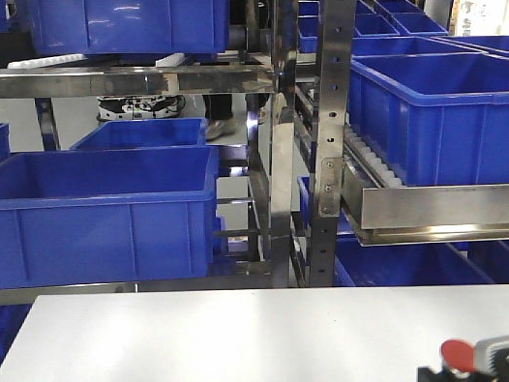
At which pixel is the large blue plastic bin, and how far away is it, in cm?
(96, 215), 84.7 cm
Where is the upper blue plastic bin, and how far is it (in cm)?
(68, 14), 111.2 cm
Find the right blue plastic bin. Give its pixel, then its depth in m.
(452, 118), 0.743 m
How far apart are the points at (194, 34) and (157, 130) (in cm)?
52.1
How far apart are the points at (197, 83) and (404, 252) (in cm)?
92.6
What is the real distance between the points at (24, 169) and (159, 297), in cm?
56.2
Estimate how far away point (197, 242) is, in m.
0.87
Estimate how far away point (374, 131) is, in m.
0.99
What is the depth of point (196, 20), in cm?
112.7
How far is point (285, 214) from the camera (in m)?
1.01
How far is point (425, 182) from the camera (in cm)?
77.0
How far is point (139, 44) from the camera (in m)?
1.13
